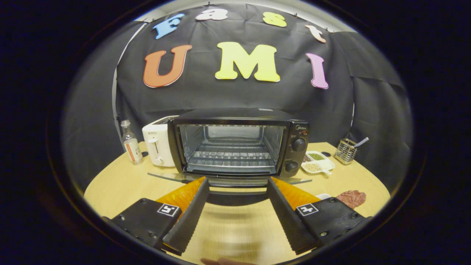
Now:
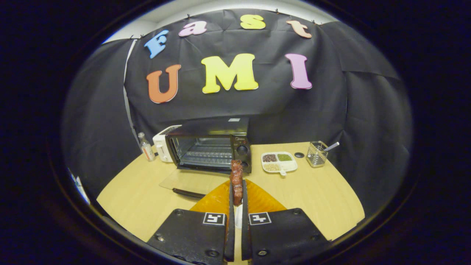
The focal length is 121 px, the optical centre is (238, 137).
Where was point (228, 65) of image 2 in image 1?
[248, 53]
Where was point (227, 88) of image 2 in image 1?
[246, 76]
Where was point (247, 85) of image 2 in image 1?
[268, 77]
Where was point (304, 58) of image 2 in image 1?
[321, 59]
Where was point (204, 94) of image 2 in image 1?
[217, 81]
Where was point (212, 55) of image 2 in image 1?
[231, 40]
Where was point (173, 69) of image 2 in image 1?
[181, 49]
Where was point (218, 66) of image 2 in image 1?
[237, 52]
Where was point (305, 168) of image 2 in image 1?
[339, 165]
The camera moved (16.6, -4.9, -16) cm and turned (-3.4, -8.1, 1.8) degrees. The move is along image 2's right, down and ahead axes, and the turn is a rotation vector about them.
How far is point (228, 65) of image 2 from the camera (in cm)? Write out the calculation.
Match in image 1: (248, 53)
Lens distortion: too large to triangulate
Depth by eye: about 61.0 cm
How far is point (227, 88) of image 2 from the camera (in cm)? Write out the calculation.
Match in image 1: (246, 76)
Lens distortion: too large to triangulate
Depth by eye: about 66.1 cm
